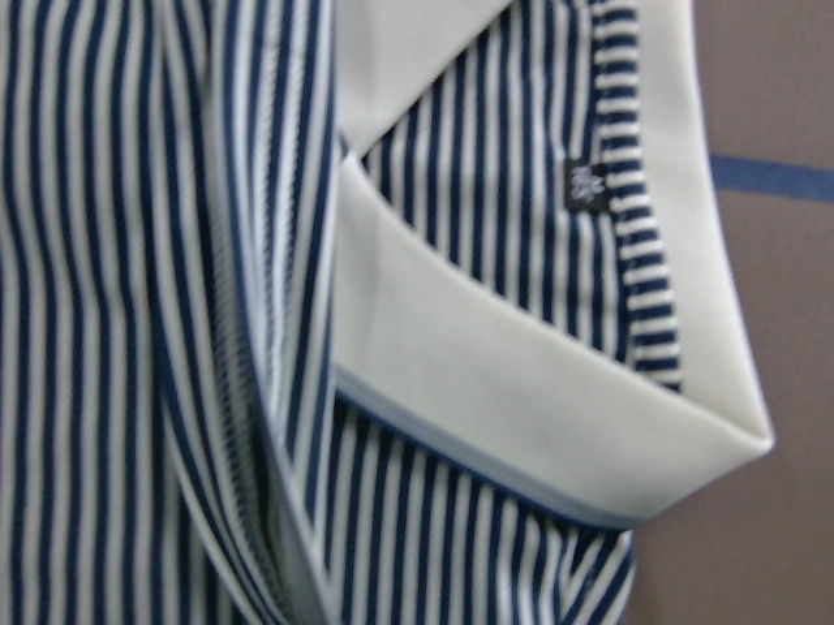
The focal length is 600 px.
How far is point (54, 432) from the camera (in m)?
0.141
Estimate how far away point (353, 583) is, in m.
0.145
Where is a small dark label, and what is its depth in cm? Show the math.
Location: (587, 194)
Edges: (586, 163), (586, 210)
Size in pixels = 210 - 163 = 47 px
Actual size ~ 1.3 cm
Distance = focal length * actual size / size in pixels = 600 * 1.3 / 47 = 16.6 cm
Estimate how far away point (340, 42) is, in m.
0.152
